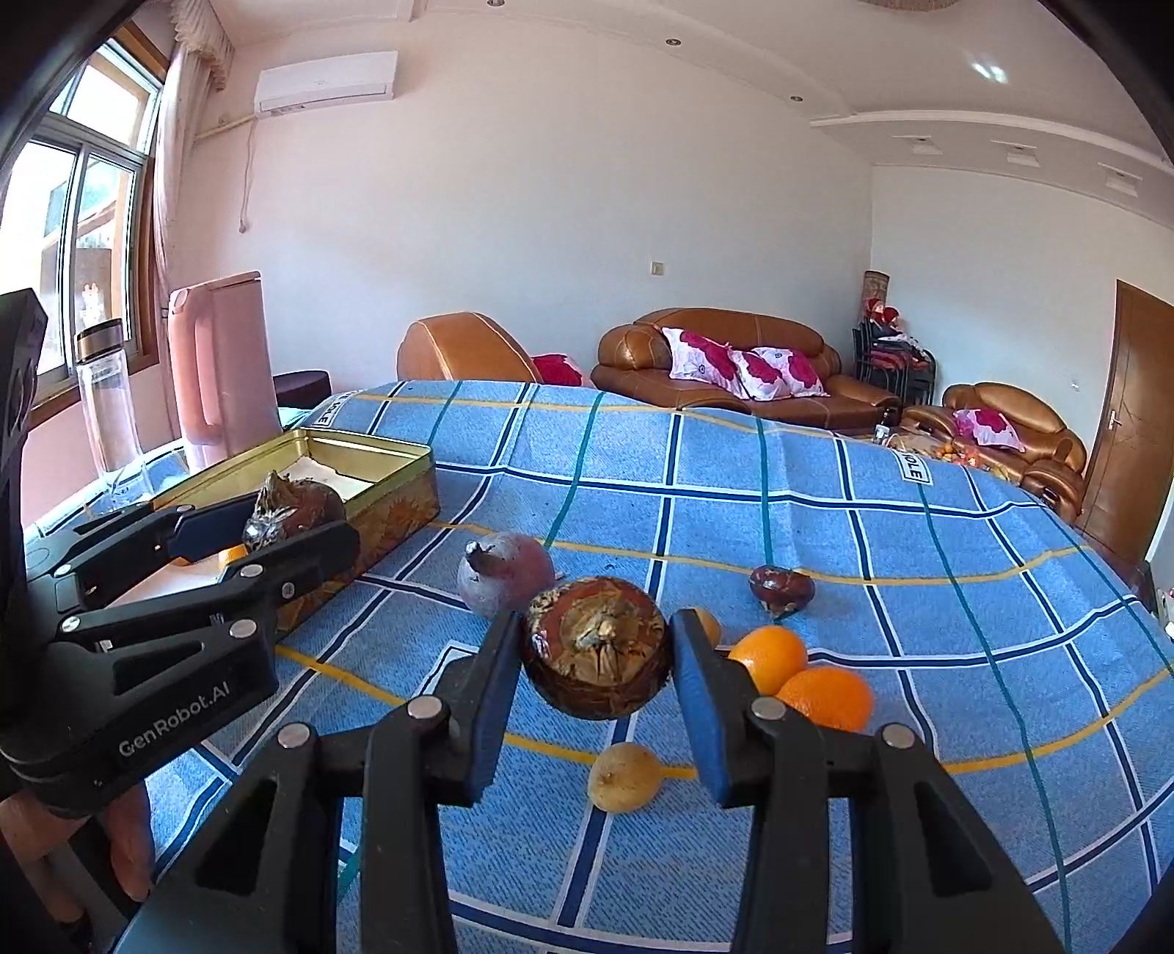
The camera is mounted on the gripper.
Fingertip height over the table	2.9 in.
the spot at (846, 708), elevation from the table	1.4 in.
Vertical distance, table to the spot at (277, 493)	4.2 in.
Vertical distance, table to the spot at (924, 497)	1.4 in.
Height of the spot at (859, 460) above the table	1.9 in.
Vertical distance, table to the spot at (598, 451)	1.1 in.
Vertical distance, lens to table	6.6 in.
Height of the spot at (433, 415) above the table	1.5 in.
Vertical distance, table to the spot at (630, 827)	0.0 in.
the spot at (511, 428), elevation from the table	1.3 in.
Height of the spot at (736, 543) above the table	0.0 in.
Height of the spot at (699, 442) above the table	1.7 in.
